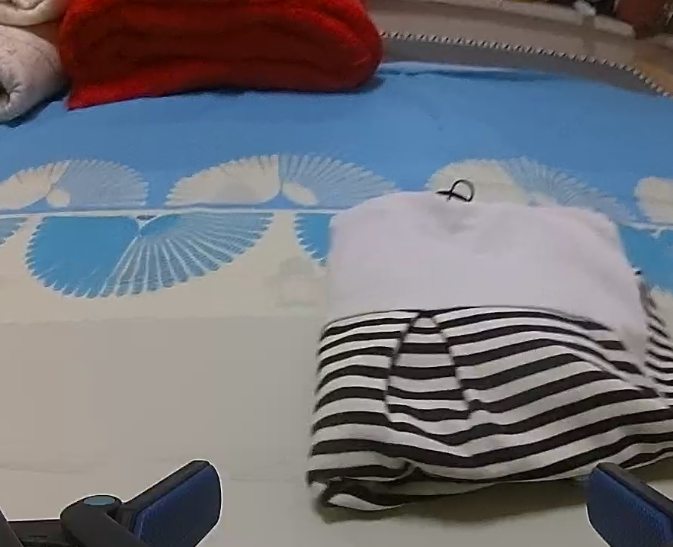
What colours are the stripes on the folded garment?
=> Black and white
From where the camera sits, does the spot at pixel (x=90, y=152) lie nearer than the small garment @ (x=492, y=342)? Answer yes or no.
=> no
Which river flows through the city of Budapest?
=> The Danube
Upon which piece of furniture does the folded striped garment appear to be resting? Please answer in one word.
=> Bed
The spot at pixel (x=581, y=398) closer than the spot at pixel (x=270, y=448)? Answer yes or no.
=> yes
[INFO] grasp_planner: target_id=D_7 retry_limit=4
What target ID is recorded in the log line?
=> The recorded target ID is D_7.
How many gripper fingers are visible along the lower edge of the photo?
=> Two gripper fingers are visible.
